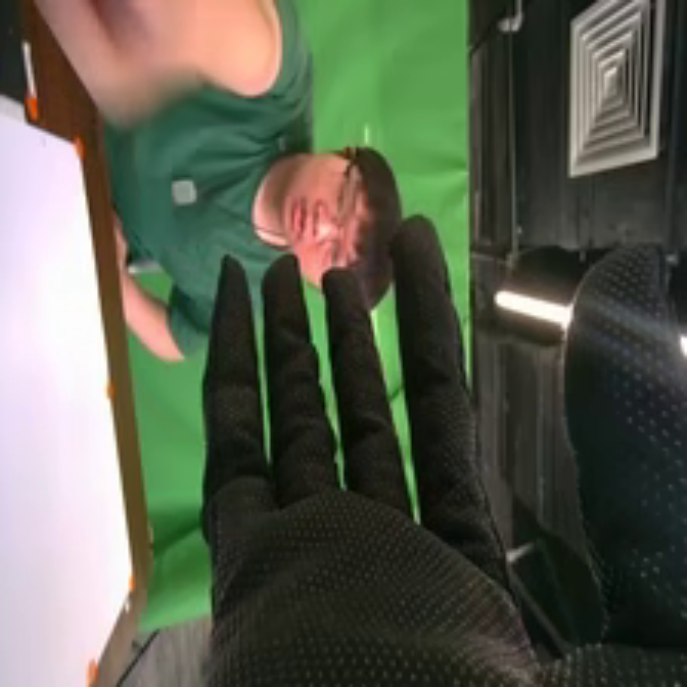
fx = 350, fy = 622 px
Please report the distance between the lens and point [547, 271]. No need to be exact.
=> 2.45m.
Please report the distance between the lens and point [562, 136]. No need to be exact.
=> 2.15m.
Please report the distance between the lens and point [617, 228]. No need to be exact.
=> 1.88m.
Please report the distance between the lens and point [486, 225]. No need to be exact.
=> 3.03m.
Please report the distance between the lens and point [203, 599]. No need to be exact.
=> 1.40m.
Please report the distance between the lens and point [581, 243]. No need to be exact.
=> 2.13m.
